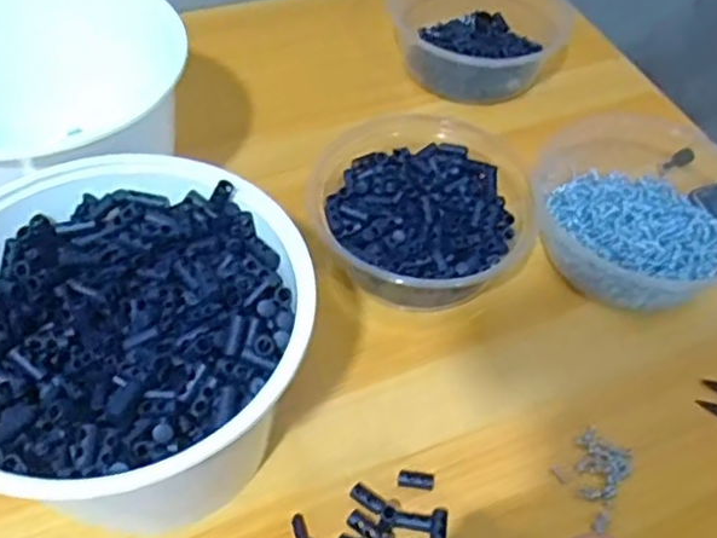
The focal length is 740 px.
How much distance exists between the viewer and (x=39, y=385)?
1.118 feet

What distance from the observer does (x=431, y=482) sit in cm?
38.3

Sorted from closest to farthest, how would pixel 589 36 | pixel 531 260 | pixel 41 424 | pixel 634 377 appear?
pixel 41 424 < pixel 634 377 < pixel 531 260 < pixel 589 36

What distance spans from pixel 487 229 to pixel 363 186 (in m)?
0.080

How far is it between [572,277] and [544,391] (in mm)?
86

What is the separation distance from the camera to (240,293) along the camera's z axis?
341 millimetres

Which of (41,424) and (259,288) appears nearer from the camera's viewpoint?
(41,424)

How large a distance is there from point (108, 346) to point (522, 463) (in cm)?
21.8

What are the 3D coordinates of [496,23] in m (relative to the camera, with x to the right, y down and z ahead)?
(0.118, -0.210, 0.633)

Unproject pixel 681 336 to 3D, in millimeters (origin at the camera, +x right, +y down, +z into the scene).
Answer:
(200, 42, 451)

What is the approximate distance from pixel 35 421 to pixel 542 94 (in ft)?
1.463

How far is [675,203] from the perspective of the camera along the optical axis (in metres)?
0.501

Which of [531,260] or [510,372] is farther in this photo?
[531,260]

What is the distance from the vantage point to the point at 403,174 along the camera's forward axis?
0.466m

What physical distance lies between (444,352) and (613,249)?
0.140 m

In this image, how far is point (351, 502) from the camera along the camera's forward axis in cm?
37.7

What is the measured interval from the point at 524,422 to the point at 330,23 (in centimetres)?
38.9

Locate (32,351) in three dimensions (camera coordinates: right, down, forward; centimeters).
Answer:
(-14.9, 3.8, 35.0)

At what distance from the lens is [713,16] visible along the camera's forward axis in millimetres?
945

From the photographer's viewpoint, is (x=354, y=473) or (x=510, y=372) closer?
(x=354, y=473)

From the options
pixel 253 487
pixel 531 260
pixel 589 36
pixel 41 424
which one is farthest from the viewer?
pixel 589 36

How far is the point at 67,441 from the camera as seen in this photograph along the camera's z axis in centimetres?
29.8

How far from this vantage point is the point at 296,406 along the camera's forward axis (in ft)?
1.364
